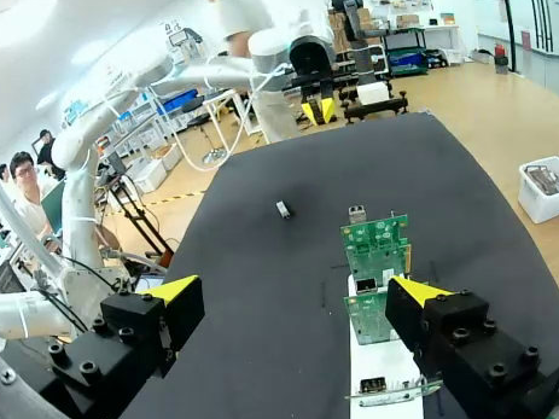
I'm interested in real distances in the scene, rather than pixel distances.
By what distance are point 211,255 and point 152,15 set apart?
4.501 m

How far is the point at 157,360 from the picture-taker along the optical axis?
6.6cm

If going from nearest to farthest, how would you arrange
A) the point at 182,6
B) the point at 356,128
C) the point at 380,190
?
the point at 380,190 < the point at 356,128 < the point at 182,6

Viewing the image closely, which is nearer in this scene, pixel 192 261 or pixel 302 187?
pixel 192 261

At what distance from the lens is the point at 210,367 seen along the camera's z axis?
1.018ft

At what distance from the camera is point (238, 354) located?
0.317 metres

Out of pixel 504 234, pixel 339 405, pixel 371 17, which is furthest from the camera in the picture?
pixel 371 17

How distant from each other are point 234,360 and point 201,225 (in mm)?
351

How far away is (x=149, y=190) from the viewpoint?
9.669 ft

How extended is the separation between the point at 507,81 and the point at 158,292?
4.045 metres

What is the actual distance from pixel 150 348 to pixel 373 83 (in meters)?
2.580

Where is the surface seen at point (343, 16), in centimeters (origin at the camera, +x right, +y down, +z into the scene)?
(57.5, -185.1, 187.0)

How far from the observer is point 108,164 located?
1.328 m

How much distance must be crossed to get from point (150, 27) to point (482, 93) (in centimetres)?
500.6

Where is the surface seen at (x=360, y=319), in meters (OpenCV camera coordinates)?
(0.069, 0.099, 0.203)

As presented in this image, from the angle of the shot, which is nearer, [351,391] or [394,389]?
[394,389]

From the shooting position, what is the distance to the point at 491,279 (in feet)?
0.816

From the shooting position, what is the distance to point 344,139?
2.170ft

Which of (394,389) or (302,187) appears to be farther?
(302,187)

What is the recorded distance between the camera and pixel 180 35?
3.165m

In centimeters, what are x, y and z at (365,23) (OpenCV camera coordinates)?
(105.5, -238.7, 249.4)

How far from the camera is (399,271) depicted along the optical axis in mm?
267

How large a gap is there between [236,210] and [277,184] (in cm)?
11.7
